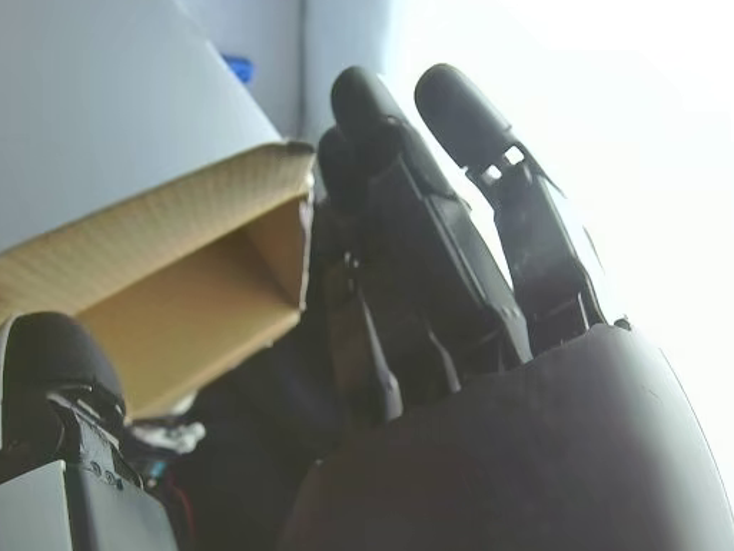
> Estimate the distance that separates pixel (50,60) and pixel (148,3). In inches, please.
2.0 inches
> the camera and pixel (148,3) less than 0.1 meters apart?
no
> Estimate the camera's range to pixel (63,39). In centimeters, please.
21.7 centimeters
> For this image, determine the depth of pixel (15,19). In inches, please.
8.5 inches
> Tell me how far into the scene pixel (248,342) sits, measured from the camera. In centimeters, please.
37.2 centimeters
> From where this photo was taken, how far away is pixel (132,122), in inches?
8.1 inches
